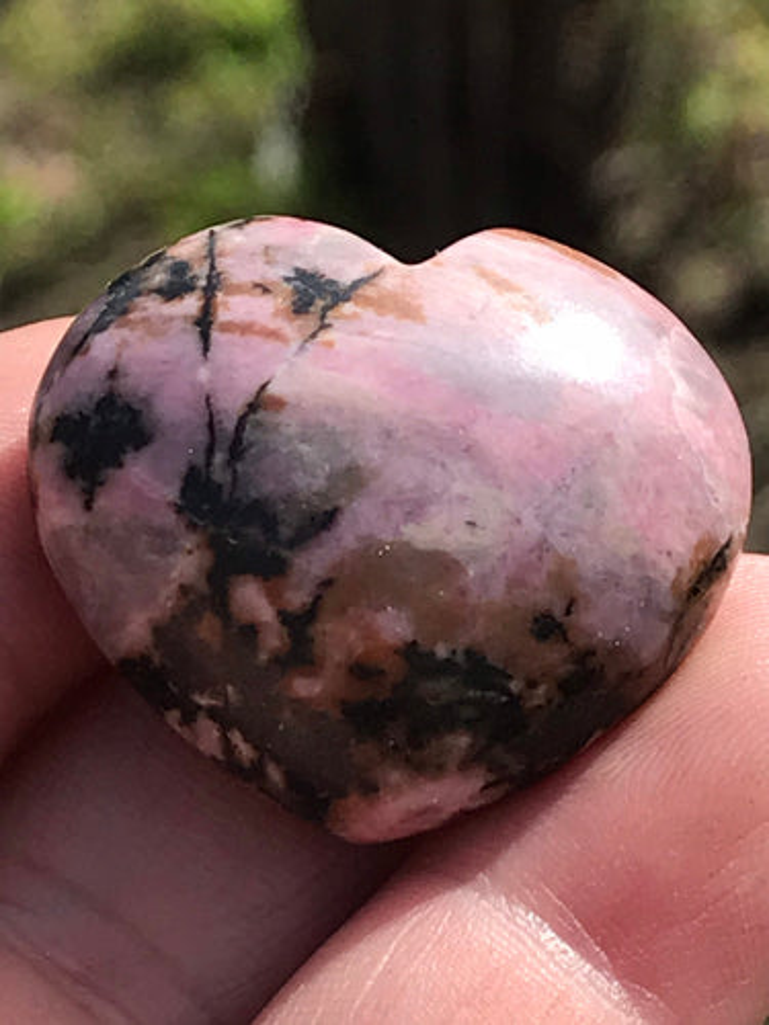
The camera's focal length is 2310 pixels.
[INFO] the spot at <376, 413> depth value: 11cm
[INFO] the rhodonite stone at pixel <388, 507> z-depth: 11cm
[INFO] camera range to the spot at <72, 478>: 12cm
[INFO] range to the spot at <165, 675>: 12cm
[INFO] distance camera to the spot at <154, 765>: 13cm
